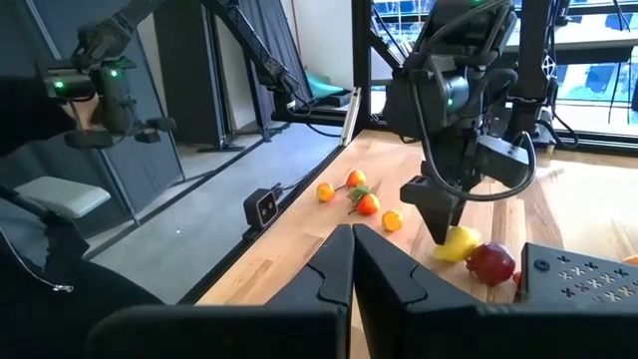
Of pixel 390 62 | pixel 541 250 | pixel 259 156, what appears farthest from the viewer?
pixel 259 156

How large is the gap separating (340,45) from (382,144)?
9.853 ft

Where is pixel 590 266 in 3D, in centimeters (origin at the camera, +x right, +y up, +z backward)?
(18.8, -6.2, -22.5)

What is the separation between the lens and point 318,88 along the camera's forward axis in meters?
3.685

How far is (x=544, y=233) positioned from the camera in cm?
45.0

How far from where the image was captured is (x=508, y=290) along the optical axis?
1.216 feet

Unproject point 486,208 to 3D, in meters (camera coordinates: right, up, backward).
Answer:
(0.257, -0.048, -0.510)

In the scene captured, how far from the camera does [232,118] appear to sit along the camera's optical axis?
2.983 meters

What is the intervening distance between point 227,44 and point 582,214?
2.854 metres

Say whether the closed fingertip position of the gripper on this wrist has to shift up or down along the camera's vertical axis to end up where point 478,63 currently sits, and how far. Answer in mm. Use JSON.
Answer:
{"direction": "up", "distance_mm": 127}

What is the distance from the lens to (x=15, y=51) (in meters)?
1.386

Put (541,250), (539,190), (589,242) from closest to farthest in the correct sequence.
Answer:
(541,250)
(589,242)
(539,190)

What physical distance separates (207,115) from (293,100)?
2.085m

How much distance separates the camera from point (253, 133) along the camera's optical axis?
10.188 ft

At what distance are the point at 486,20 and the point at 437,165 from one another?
15.4 cm

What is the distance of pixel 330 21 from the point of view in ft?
11.033

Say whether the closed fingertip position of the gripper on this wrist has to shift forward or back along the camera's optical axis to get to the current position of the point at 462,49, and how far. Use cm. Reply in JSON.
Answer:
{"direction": "forward", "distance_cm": 20.2}

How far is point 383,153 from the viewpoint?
2.324ft

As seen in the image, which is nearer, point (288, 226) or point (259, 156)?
point (288, 226)

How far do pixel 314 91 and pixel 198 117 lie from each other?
1.412 meters

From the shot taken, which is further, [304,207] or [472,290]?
[304,207]

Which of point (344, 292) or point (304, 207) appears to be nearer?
point (344, 292)

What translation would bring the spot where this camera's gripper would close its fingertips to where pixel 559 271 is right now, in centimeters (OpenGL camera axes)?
(15.3, -4.6, -11.2)

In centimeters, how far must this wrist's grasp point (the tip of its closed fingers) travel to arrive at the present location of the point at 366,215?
41.3

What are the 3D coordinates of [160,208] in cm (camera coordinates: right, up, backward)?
(-105.2, -19.5, -204.8)

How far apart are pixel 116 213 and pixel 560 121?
2154 millimetres

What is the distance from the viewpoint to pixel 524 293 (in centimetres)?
21.1
